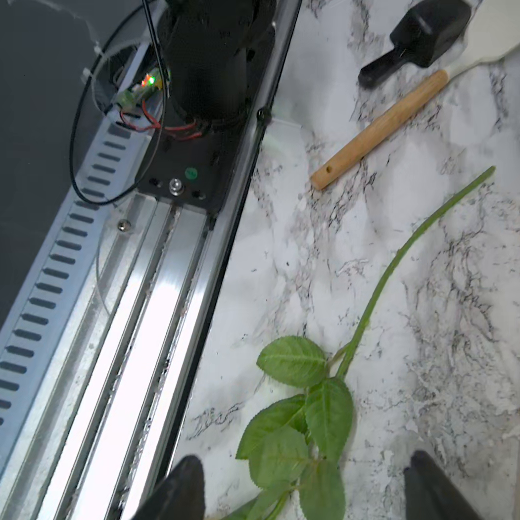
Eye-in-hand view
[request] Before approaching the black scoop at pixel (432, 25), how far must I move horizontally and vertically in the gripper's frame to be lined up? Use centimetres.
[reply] Aligning the claw with the black scoop at pixel (432, 25) in the gripper frame takes 12.5 centimetres right and 15.8 centimetres up.
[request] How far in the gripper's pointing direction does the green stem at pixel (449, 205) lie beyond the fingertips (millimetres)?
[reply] The gripper's remaining advance to be level with the green stem at pixel (449, 205) is 243 millimetres.
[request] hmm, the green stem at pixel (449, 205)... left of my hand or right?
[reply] Relative to the end effector, the green stem at pixel (449, 205) falls on the right.
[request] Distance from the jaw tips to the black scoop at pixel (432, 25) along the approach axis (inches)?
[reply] The forward distance from the fingertips along the gripper's axis to the black scoop at pixel (432, 25) is 13.4 inches.
